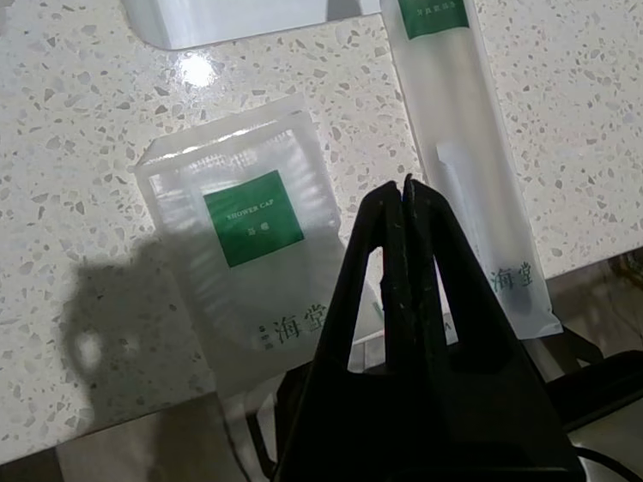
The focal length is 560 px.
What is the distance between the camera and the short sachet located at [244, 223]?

8.0 in

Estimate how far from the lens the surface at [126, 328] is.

8.1 in

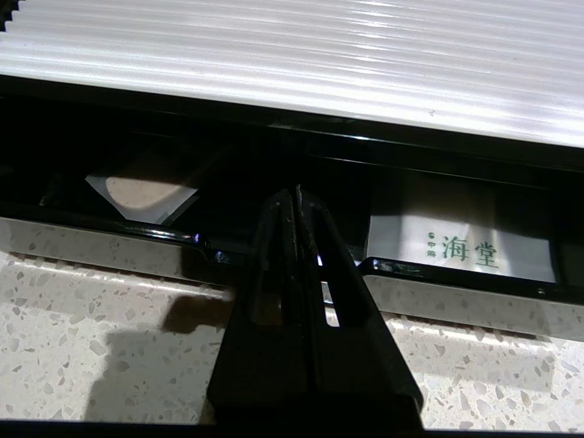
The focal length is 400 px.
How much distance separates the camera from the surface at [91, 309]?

5.7 in

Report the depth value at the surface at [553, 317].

4.9 in

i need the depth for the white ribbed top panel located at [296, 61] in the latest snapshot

4.5 in

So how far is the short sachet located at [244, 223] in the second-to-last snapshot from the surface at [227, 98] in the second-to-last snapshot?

2.0 in

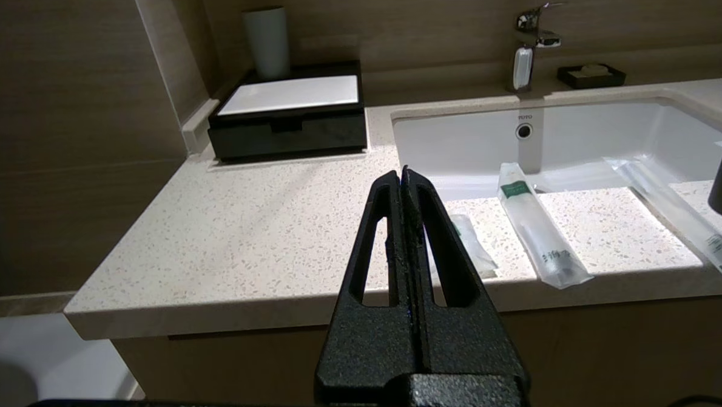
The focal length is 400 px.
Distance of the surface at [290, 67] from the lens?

27.4 in

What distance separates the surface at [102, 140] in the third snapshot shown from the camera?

23.1 in

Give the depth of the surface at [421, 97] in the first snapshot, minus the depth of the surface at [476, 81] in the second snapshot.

4.2 in

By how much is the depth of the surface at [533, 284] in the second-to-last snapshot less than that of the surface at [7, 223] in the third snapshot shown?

22.1 in

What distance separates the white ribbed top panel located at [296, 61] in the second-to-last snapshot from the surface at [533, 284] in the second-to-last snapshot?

3.6 in

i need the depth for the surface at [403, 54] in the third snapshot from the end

8.8 in

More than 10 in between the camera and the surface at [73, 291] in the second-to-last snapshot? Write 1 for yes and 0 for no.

0

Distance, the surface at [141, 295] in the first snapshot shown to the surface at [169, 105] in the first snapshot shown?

2.8 in

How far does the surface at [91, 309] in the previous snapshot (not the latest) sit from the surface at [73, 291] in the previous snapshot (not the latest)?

0.4 in

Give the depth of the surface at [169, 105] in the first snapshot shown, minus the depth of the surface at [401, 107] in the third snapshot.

-19.5 in

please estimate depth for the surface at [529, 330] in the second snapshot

5.6 in

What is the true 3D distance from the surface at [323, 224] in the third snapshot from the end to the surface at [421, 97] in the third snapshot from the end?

2.7 in

